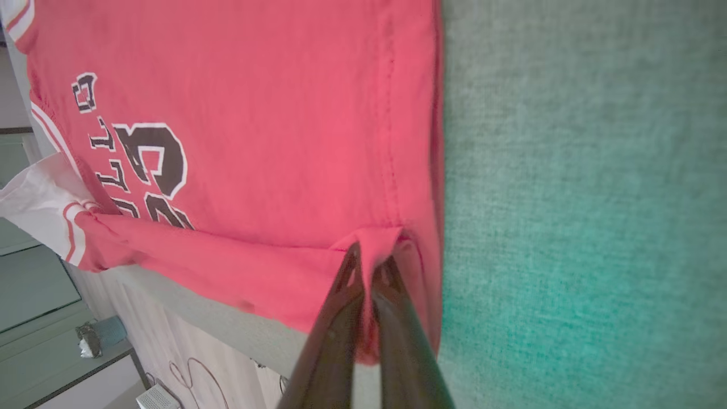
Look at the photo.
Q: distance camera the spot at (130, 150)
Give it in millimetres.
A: 197 millimetres.
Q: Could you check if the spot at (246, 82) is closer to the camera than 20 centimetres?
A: Yes.
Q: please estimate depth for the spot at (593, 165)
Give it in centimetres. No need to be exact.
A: 7 centimetres.
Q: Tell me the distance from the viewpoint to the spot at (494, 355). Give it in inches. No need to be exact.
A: 4 inches.
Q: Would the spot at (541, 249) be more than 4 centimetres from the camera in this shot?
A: Yes.
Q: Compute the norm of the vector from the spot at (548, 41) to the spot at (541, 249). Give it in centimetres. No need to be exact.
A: 6 centimetres.
